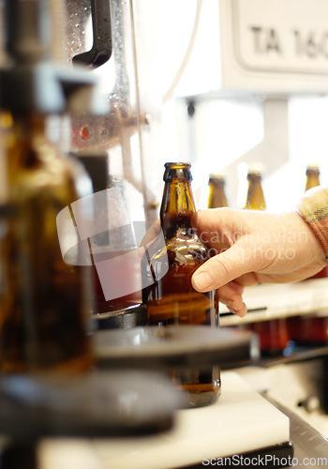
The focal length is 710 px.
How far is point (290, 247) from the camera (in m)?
0.760
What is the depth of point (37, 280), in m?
0.397
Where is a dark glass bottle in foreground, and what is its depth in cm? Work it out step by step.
Pixel: (178, 279)
Opposite edges: (167, 163), (195, 405)
Size in the image = √((195 − 167)² + (405 − 163)²) = 244 px
Physical size ≈ 23.0 cm
Distance = focal length × physical size / size in the image = 710 × 23.0 / 244 = 66.9 cm
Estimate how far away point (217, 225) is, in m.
0.774
